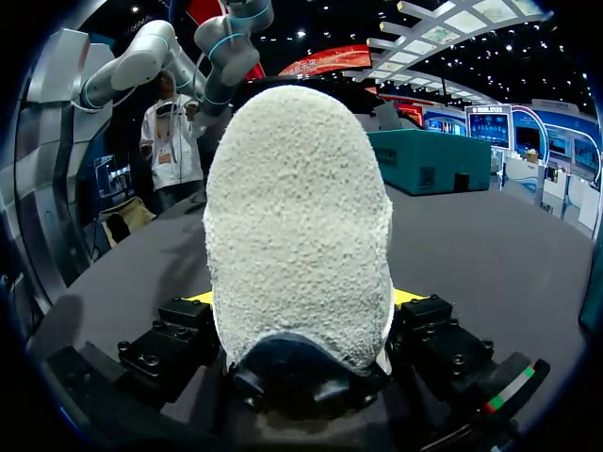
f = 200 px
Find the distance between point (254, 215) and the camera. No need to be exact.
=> 6 cm
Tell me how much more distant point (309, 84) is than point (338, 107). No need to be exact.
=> 211 cm
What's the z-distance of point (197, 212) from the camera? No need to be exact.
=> 41 cm
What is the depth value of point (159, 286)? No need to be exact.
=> 16 cm
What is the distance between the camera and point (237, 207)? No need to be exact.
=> 6 cm
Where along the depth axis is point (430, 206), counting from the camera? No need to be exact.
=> 31 cm
